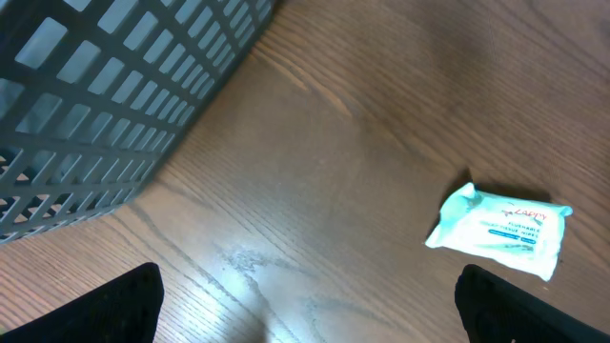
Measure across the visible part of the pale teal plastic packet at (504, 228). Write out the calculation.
Physical span ~ 12.8 cm
Edge pixels: (440, 209), (559, 244)
Apparent span = sqrt((559 - 440)**2 + (244 - 209)**2) = 124 px
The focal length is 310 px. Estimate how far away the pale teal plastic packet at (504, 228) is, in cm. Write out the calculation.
Distance = focal length * physical span / apparent span = 310 * 12.8 / 124 = 32.0 cm
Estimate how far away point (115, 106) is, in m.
0.218
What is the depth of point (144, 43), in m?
0.201
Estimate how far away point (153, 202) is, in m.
0.379
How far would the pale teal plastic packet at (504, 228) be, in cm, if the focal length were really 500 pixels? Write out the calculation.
Distance = focal length * physical span / apparent span = 500 * 12.8 / 124 = 51.6 cm
